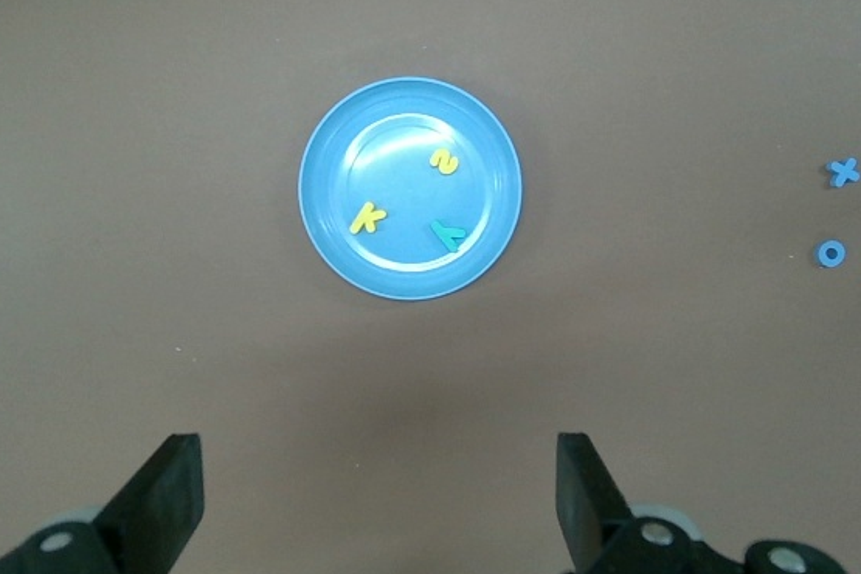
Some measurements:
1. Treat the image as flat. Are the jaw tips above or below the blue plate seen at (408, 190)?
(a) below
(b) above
(a) below
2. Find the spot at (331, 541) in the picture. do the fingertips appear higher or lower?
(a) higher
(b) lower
(a) higher
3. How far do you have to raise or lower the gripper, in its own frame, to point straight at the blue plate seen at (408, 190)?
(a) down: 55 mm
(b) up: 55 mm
(b) up: 55 mm
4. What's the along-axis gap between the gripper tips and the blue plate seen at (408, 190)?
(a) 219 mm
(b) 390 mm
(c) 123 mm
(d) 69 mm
(b) 390 mm
